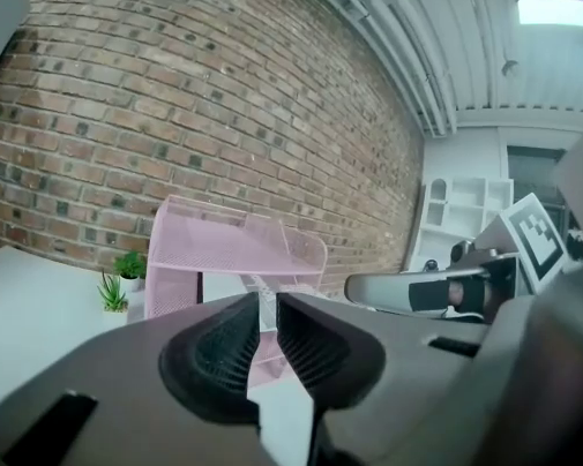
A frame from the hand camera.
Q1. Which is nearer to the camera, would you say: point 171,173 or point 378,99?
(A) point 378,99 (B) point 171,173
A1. B

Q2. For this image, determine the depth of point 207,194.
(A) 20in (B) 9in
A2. A

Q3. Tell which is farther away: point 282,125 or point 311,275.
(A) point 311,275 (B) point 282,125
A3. B

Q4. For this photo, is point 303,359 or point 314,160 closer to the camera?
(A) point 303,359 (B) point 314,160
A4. A

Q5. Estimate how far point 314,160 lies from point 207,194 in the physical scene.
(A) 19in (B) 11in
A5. A

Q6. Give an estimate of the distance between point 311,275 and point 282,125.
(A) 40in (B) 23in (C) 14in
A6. B

